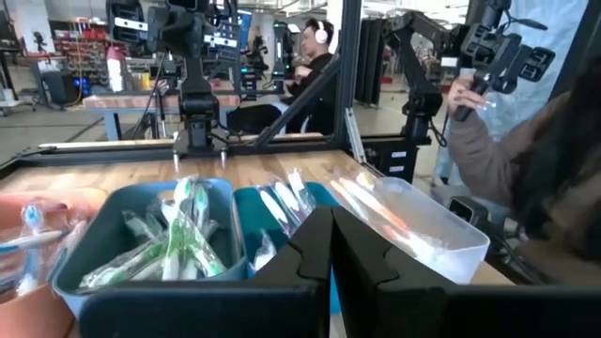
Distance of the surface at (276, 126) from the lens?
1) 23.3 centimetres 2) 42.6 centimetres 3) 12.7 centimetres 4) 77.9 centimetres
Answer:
4)
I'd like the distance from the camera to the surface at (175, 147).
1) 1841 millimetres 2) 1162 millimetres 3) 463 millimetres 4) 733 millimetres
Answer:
4)
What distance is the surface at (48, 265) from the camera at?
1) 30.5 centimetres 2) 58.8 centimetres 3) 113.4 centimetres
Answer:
1)
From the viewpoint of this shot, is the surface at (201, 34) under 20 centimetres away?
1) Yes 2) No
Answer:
2)
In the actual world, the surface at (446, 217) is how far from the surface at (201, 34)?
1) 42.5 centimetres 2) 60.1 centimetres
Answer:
1)
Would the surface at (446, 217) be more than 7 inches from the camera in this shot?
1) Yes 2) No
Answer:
1)
